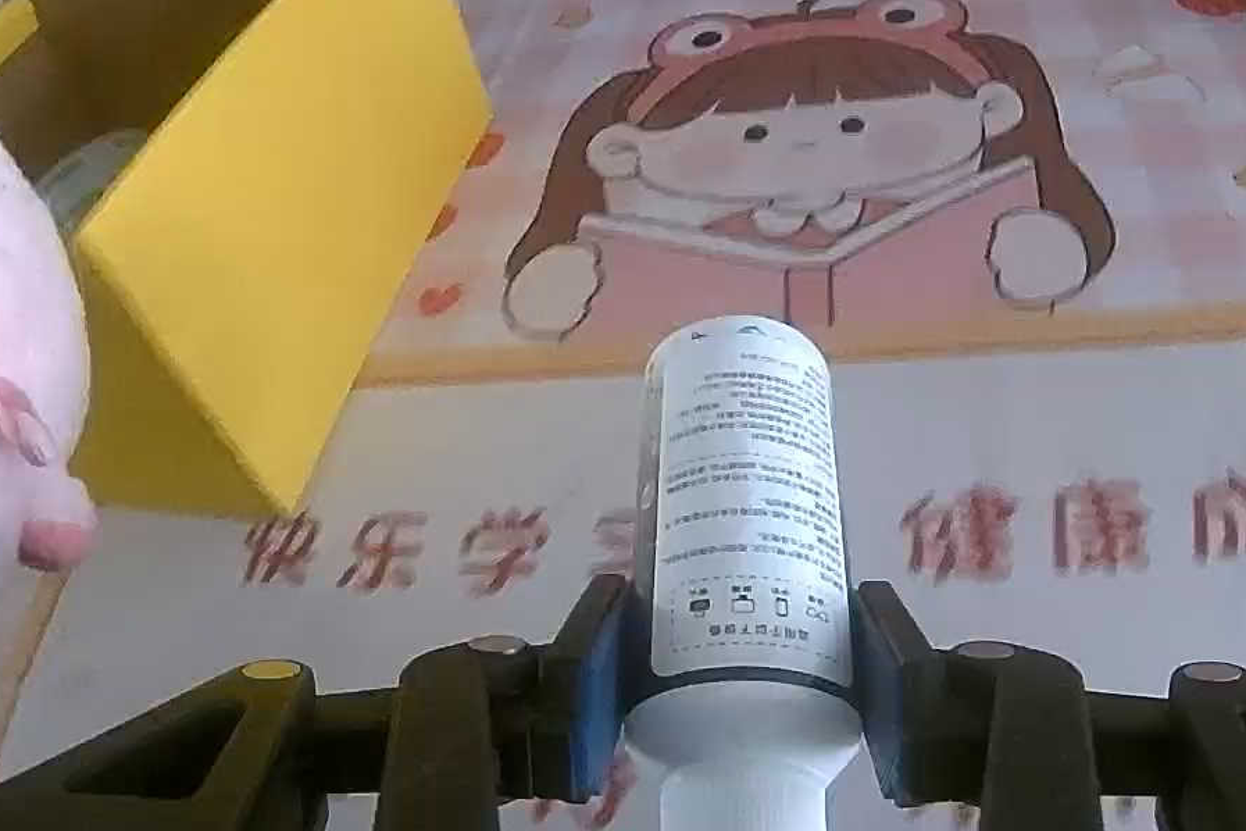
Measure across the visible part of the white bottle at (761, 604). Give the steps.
Actual size ≈ 2.5 cm
Opposite edges: (648, 604), (848, 604)
Size in pixels = 848 − 648 = 200 px
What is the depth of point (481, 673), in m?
0.093
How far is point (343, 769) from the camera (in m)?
0.087
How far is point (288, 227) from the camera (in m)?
0.295
